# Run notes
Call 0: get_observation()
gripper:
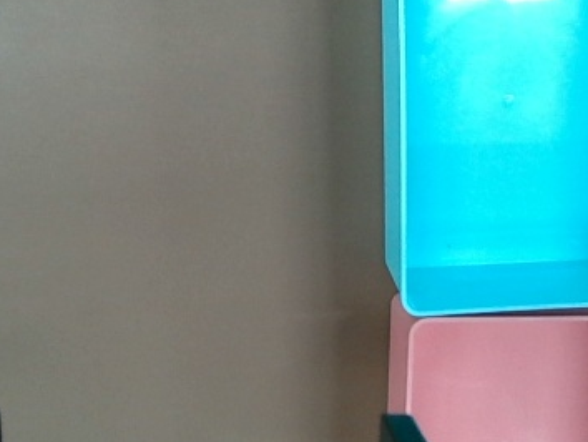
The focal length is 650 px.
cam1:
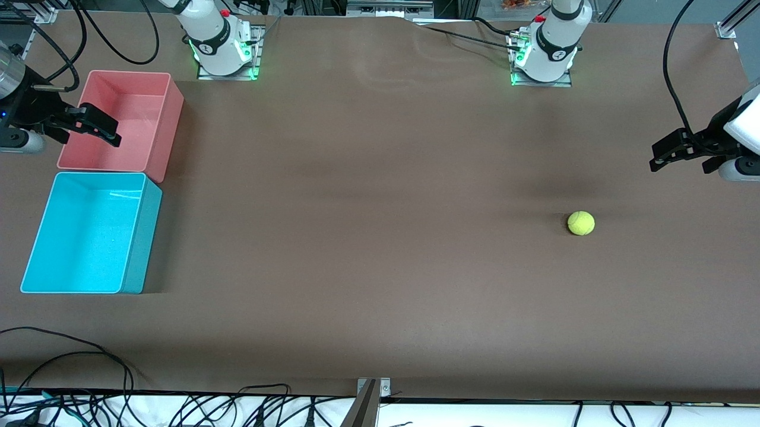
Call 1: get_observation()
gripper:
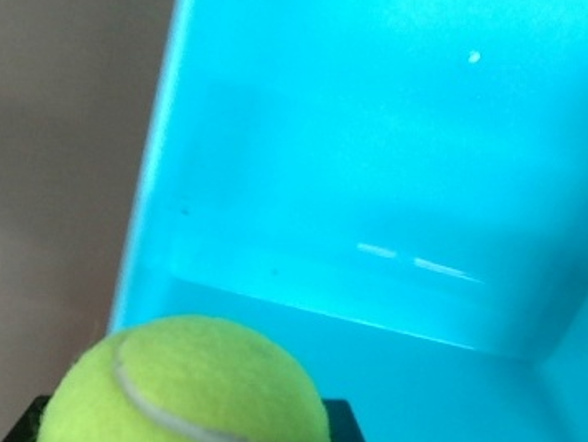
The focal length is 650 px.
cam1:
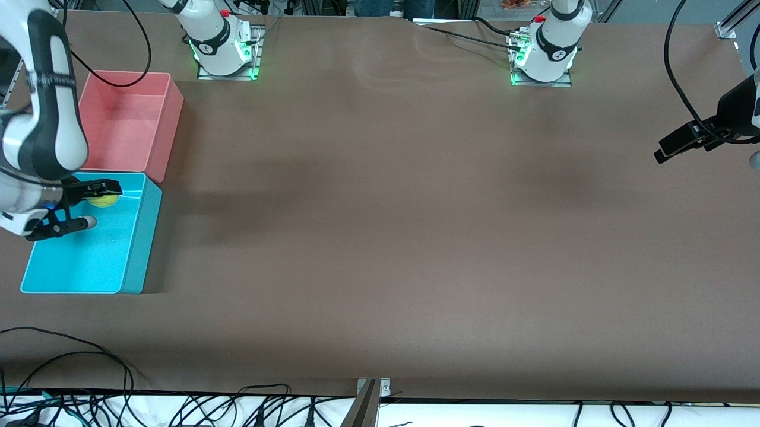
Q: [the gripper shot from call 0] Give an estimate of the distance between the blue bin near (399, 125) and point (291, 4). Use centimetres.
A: 15.4 centimeters
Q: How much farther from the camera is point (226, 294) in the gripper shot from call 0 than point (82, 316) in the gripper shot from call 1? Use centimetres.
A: 24.5 centimeters
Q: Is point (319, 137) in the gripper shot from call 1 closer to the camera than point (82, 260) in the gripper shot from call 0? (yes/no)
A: Yes
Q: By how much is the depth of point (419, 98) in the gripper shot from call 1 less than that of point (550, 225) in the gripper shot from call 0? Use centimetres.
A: 31.2 centimeters
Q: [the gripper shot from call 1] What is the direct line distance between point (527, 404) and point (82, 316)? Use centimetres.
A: 23.9 centimeters
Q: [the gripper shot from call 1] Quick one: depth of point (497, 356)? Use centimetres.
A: 36.7 centimeters
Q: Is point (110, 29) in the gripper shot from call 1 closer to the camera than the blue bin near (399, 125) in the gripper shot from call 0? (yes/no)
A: Yes
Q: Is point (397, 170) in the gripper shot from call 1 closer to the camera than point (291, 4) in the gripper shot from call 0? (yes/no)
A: Yes
